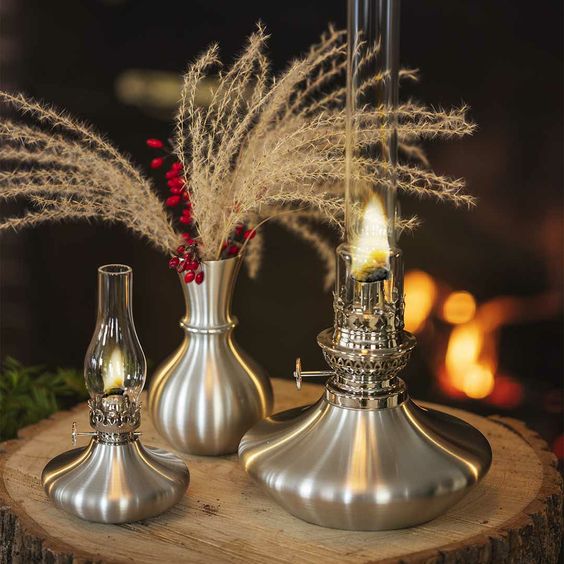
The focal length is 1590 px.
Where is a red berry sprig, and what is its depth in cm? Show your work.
Location: (186, 220)
Endpoints: (152, 138), (203, 280)
Size in the image = sqrt((203 - 152)^2 + (280 - 138)^2) = 151 px
Actual size ≈ 11.6 cm
Distance from the camera = focal length * actual size / size in the image = 1590 * 11.6 / 151 = 122.1 cm
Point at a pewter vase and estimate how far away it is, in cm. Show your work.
Location: (209, 373)
Endpoints: (203, 453), (217, 261)
Size in the image = sqrt((217 - 203)^2 + (453 - 261)^2) = 193 px
Actual size ≈ 15.0 cm
Distance from the camera = focal length * actual size / size in the image = 1590 * 15.0 / 193 = 123.6 cm
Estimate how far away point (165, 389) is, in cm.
123.7
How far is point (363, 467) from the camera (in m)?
1.107
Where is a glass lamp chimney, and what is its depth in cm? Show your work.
Location: (114, 340)
Endpoints: (114, 264), (116, 398)
Size in the image = sqrt((116 - 114)^2 + (398 - 264)^2) = 134 px
Actual size ≈ 9.6 cm
Distance from the camera = focal length * actual size / size in the image = 1590 * 9.6 / 134 = 113.9 cm
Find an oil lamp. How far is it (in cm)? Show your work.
Location: (115, 426)
Endpoints: (115, 264), (115, 522)
Size in the image = 522 - 264 = 258 px
Actual size ≈ 18.4 cm
Distance from the camera = focal length * actual size / size in the image = 1590 * 18.4 / 258 = 113.4 cm
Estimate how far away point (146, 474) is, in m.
1.128
